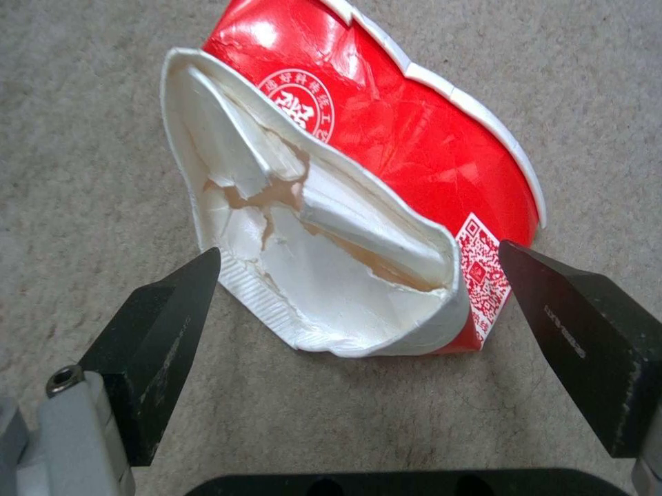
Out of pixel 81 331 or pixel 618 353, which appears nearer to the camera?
pixel 618 353

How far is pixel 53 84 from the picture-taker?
15.7cm

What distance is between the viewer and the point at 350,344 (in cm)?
12.6

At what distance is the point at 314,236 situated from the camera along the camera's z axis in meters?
0.12

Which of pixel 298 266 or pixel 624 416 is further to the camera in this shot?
pixel 298 266

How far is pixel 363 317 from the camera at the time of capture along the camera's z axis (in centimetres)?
12.3

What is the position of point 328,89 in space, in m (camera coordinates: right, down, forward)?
(-0.002, -0.052, 0.148)

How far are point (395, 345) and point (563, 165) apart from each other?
0.399 ft

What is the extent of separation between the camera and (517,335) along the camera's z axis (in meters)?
0.15

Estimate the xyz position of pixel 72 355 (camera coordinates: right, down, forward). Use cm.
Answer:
(-10.7, 3.3, 13.6)

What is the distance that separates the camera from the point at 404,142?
0.473 ft

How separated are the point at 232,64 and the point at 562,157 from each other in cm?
16.3

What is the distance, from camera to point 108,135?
0.15 m

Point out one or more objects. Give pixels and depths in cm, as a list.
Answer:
- crushed red-and-white paper cup (359, 207): 10.9 cm

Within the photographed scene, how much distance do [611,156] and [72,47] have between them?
10.67 inches

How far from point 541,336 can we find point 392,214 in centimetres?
5.3

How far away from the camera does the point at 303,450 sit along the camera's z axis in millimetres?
135

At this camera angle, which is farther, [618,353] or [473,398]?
[473,398]
